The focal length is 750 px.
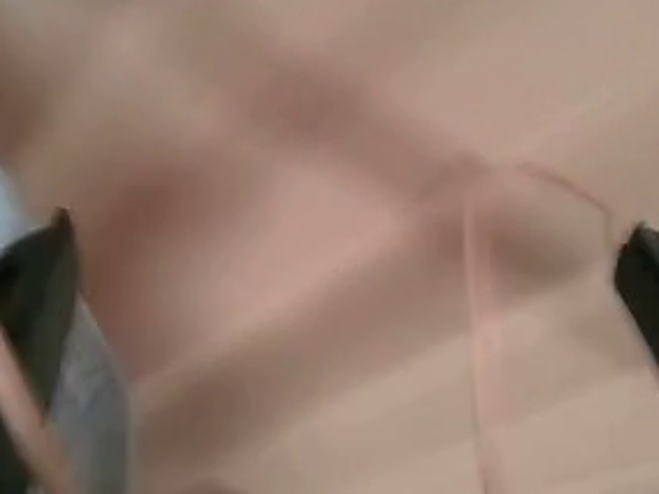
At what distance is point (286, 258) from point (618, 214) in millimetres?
242

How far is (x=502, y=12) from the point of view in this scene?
425 mm

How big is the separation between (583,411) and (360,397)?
22.6cm

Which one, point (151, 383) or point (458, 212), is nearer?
point (458, 212)

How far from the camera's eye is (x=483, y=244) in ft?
1.867

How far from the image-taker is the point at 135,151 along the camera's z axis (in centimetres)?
51.6

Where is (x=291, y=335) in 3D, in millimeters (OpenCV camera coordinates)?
(-33, 78, 662)

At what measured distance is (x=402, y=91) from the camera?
469 mm

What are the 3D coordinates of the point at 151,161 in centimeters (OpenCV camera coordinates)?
(-12.2, -5.9, 52.1)

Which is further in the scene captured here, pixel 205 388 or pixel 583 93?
pixel 205 388

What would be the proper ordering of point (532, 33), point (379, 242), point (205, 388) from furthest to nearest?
point (205, 388), point (379, 242), point (532, 33)

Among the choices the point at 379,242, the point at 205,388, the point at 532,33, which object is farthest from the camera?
the point at 205,388

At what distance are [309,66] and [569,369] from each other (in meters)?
0.406

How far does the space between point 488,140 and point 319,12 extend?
0.457 feet

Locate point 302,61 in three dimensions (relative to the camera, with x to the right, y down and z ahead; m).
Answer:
(-0.015, -0.110, 0.456)

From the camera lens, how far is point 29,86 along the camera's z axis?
1.575 ft

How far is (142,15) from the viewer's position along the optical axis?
434 mm

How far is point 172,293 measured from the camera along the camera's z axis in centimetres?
63.0

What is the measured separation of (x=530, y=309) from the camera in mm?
632

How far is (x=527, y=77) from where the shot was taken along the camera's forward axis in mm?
456

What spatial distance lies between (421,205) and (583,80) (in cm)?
13.8

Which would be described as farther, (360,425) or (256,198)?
(360,425)

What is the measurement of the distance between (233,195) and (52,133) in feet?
0.426
